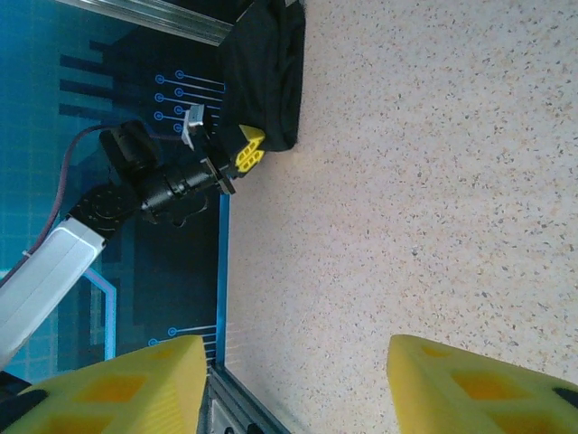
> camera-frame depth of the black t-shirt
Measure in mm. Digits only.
500
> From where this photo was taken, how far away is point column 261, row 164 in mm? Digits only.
598
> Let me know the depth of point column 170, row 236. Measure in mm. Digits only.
740
